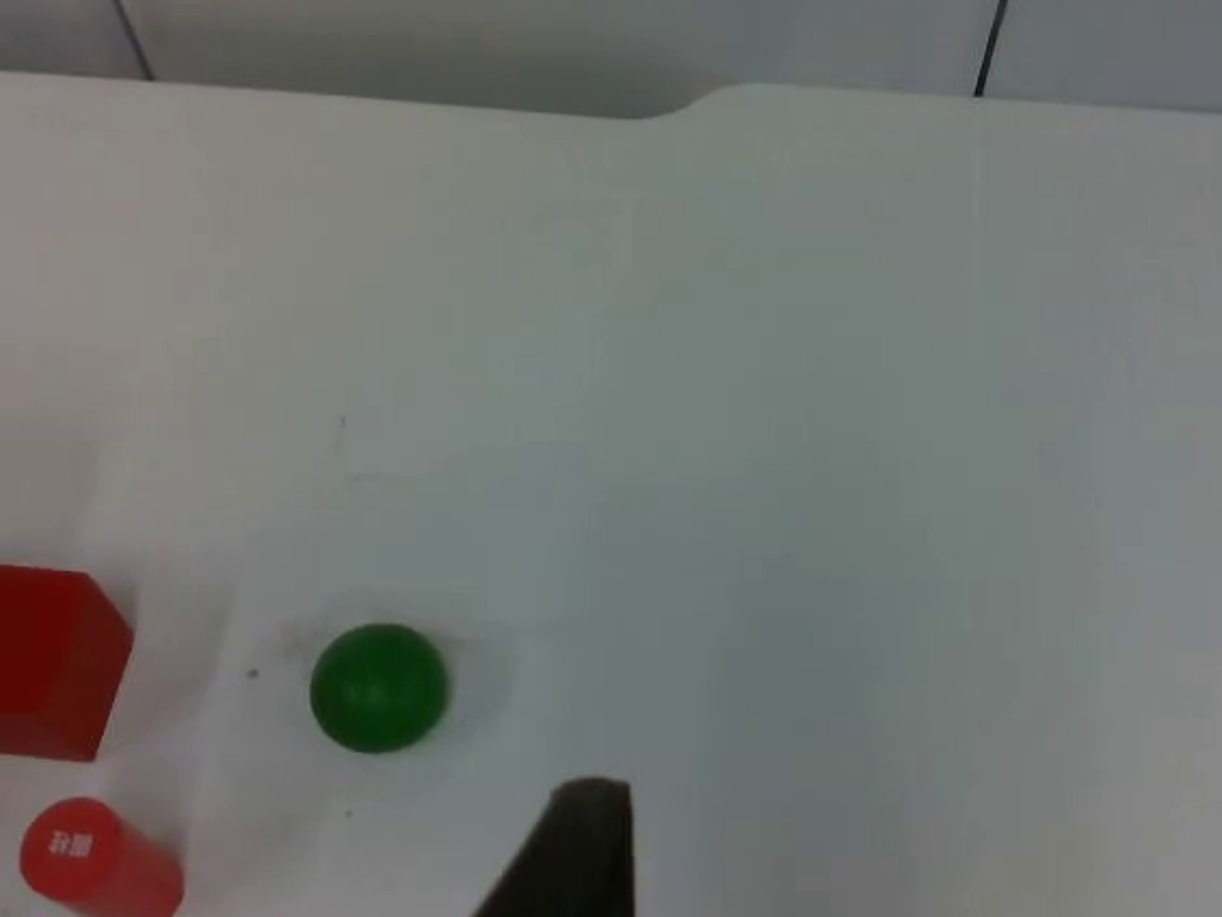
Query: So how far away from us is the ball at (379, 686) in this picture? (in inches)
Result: The distance from the camera to the ball at (379, 686) is 17.0in.
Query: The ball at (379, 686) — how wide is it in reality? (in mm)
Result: From the image, the width of the ball at (379, 686) is estimated at 46mm.
